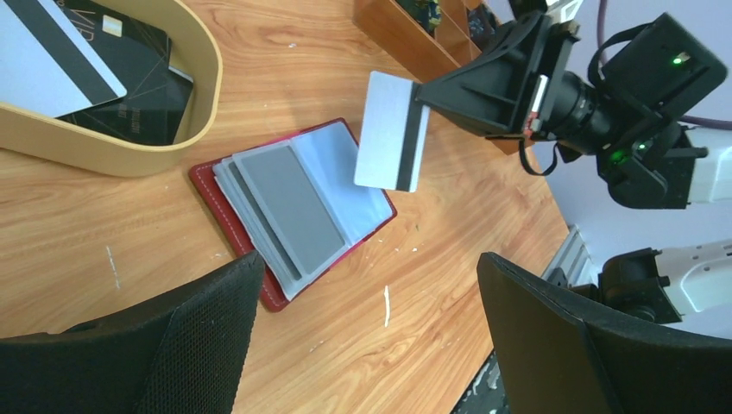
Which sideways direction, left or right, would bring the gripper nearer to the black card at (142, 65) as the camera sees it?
left
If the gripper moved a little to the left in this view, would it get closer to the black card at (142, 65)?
yes
